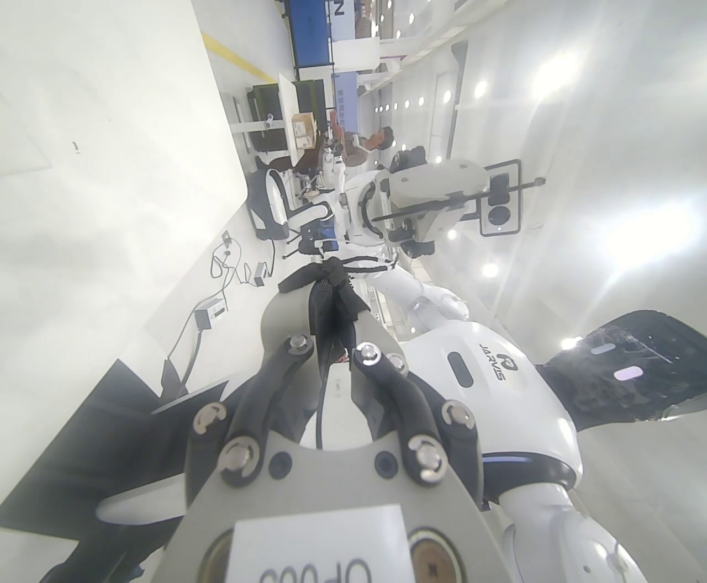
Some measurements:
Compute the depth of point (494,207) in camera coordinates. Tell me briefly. I'd estimate 0.23 m.
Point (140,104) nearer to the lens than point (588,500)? Yes
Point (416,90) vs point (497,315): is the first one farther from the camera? Yes
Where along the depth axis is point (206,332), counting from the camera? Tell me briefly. Somewhere near 1.67 m.
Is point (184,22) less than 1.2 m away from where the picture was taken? Yes
